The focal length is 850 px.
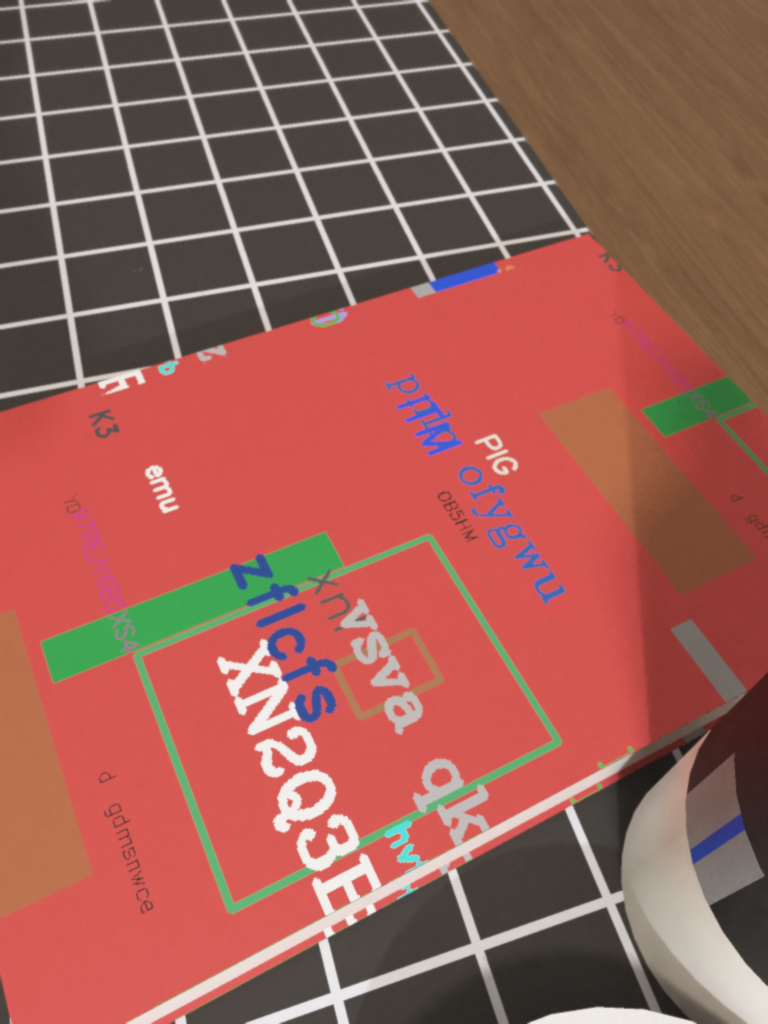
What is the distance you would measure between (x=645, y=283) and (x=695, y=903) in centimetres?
127.1

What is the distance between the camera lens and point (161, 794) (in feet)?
0.521

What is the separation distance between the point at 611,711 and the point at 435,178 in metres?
0.220

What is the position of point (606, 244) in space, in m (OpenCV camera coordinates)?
(0.352, -0.423, 1.343)

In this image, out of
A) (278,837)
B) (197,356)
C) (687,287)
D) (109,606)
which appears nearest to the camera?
(278,837)

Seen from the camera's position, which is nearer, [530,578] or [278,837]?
[278,837]

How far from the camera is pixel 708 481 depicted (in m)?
0.208

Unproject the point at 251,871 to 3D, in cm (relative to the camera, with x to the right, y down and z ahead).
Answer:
(-2.4, 6.4, 15.2)

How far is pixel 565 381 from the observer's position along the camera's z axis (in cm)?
22.5

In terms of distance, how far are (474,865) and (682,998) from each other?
0.148 ft

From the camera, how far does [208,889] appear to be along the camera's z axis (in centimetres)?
15.0

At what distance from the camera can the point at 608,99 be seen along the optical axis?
159.2 cm

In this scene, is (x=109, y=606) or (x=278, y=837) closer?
(x=278, y=837)

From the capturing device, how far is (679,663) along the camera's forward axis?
180 mm

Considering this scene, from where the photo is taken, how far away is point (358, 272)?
28.4cm

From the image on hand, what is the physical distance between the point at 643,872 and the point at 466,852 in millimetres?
35

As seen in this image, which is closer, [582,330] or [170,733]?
[170,733]

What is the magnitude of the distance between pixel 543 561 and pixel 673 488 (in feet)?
0.133

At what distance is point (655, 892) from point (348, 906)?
0.058 meters

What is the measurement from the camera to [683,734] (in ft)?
0.633

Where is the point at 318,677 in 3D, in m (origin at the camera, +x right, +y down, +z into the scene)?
(-0.013, 0.034, 0.174)

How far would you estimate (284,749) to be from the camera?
0.541 feet

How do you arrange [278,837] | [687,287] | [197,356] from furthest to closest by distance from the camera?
[687,287], [197,356], [278,837]
